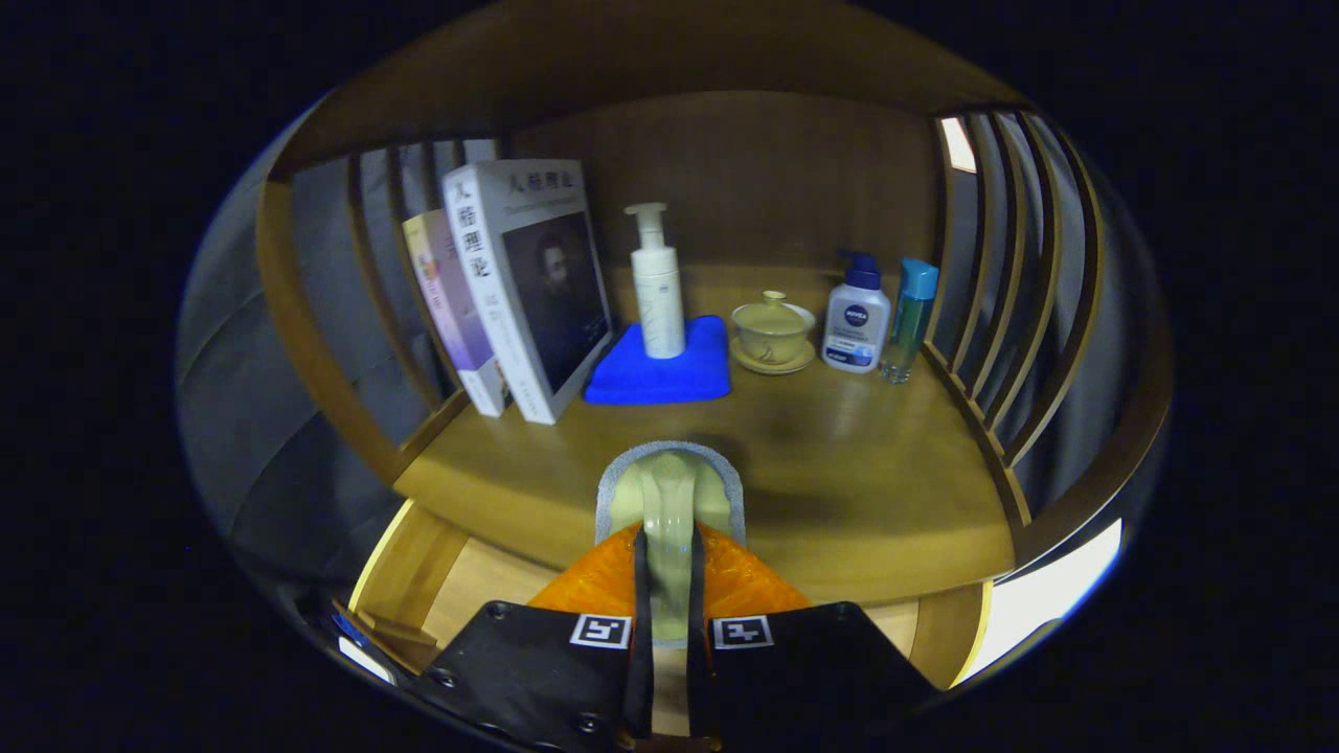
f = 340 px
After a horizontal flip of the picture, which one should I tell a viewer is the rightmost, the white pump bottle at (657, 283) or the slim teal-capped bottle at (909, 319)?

the white pump bottle

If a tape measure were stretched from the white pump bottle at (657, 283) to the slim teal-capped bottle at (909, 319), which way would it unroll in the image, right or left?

right

